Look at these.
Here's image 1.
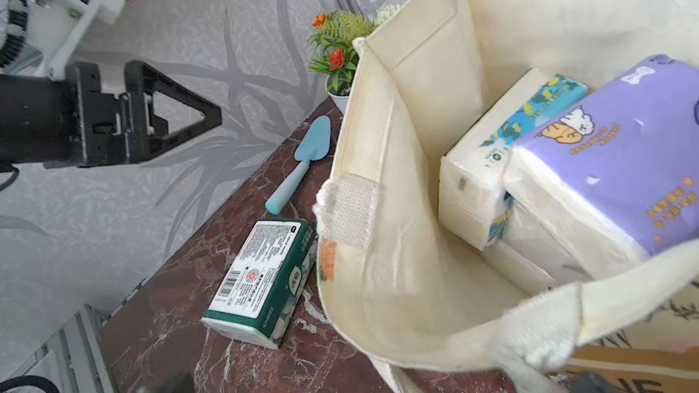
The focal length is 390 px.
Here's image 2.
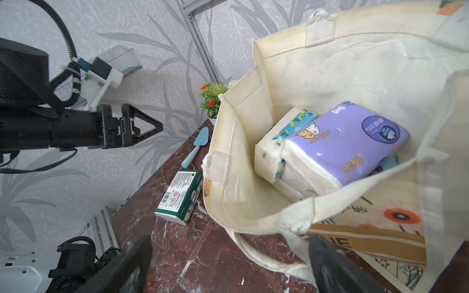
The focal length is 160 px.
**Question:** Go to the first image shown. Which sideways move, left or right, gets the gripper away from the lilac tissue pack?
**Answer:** Left.

